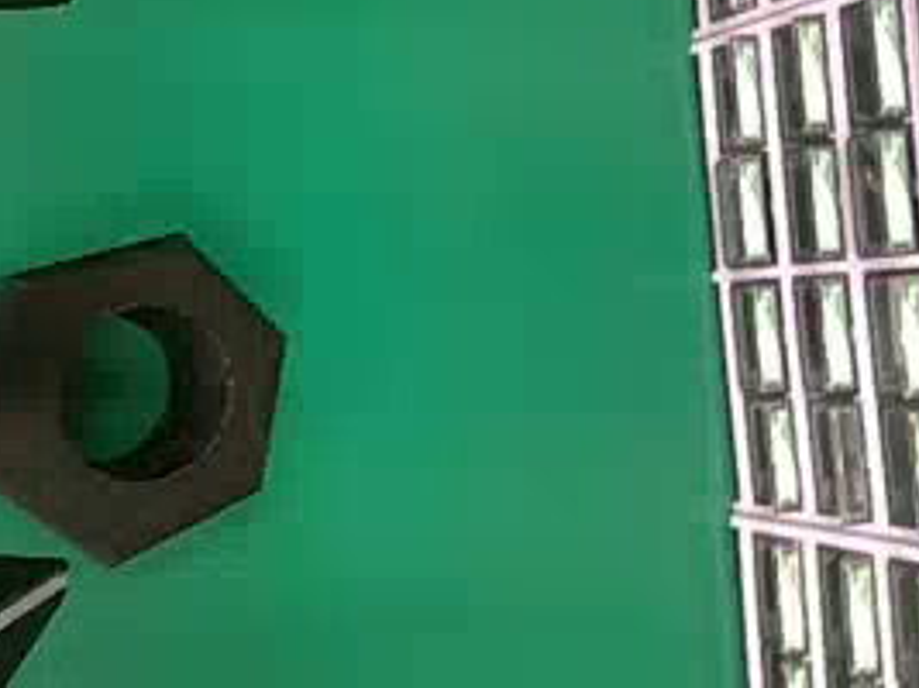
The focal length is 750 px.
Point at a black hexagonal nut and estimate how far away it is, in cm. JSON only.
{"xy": [118, 507], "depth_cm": 20.8}
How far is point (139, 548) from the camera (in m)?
0.212
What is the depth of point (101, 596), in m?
0.247
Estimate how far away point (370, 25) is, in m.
0.337
